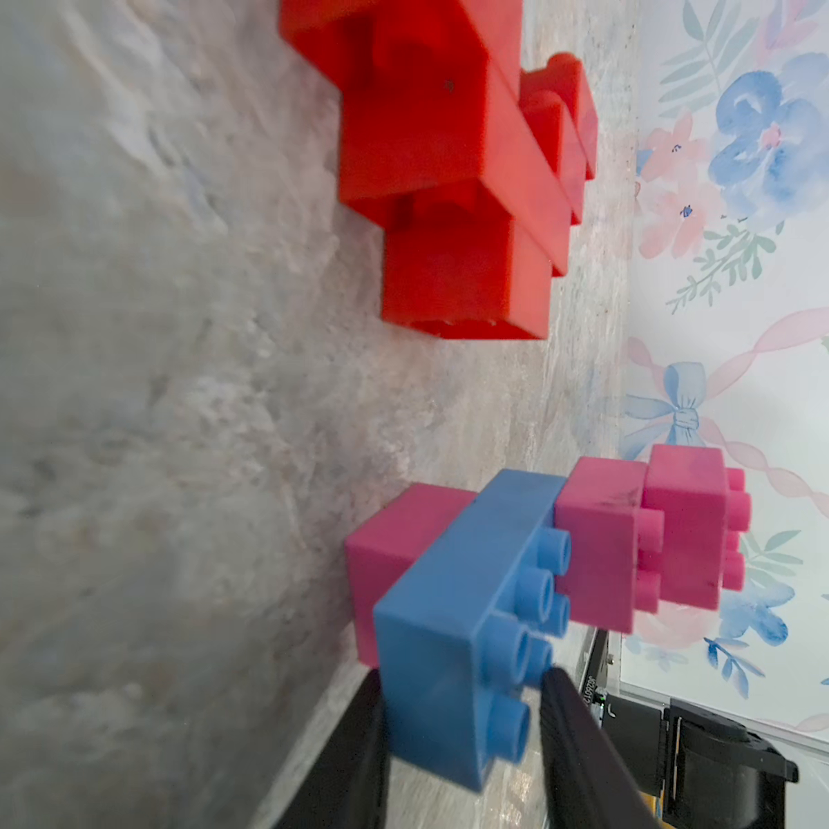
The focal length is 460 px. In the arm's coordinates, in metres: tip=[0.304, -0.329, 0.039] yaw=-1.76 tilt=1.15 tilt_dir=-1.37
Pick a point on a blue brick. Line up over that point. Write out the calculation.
Blue brick: at (459, 611)
Where the gripper would land: (373, 654)
Offset right in the image ≈ -0.016 m, after correcting for the viewing angle (in raw pixels, the point is right of the landing spot)
Offset up in the image ≈ 0.024 m
Image right, in the arm's axes = (cos(yaw), sin(yaw)) = (cos(-1.76), sin(-1.76)) = (-0.188, -0.982)
Image up, in the arm's axes = (-sin(yaw), cos(yaw)) = (0.982, -0.188)
Move = offset right * image right + offset up * image up = -0.016 * (-0.188, -0.982) + 0.024 * (0.982, -0.188) = (0.027, 0.011) m
New position = tip + move = (0.304, -0.329) + (0.027, 0.011) = (0.331, -0.318) m
Length of the move = sqrt(0.027^2 + 0.011^2) = 0.029 m
Lined up before moving (within 0.02 m)? 0.029 >= 0.02, so no
